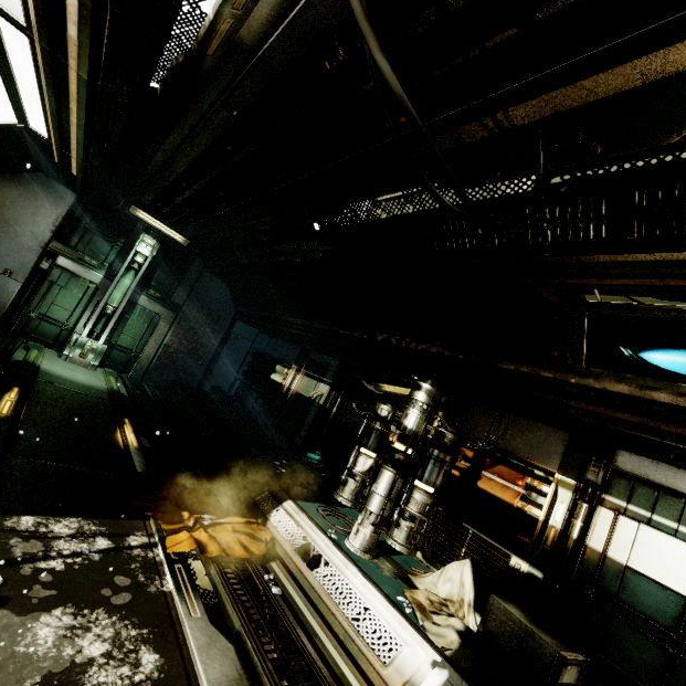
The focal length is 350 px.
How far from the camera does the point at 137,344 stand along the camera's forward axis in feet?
35.3

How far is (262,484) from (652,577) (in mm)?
5070

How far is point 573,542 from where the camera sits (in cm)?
434

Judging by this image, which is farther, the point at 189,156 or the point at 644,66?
the point at 189,156

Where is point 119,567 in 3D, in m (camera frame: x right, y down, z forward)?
(-1.95, 1.96, 3.03)

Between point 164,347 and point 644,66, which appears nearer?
point 644,66

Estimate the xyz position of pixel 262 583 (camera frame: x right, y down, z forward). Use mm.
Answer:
(-862, 2560, 3708)

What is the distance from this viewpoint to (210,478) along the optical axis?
234 inches

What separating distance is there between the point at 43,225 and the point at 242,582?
403 inches

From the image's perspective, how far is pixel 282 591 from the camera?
12.5 feet

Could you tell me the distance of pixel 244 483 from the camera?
19.5 ft

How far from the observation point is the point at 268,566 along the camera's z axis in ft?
13.7

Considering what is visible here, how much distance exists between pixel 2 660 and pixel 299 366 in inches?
326

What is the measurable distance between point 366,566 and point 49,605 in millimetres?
3141

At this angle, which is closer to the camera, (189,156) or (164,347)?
(189,156)

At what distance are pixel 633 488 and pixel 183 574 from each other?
16.4ft

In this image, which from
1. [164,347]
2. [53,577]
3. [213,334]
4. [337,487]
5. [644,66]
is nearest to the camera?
[644,66]

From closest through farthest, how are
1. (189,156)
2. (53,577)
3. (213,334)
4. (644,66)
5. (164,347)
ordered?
1. (644,66)
2. (53,577)
3. (189,156)
4. (164,347)
5. (213,334)

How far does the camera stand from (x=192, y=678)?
2.36 metres

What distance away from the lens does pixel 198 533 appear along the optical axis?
3911 millimetres

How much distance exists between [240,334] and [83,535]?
32.1ft

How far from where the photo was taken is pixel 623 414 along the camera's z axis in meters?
3.70

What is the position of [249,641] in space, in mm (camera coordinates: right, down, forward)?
(-776, 2454, 2865)
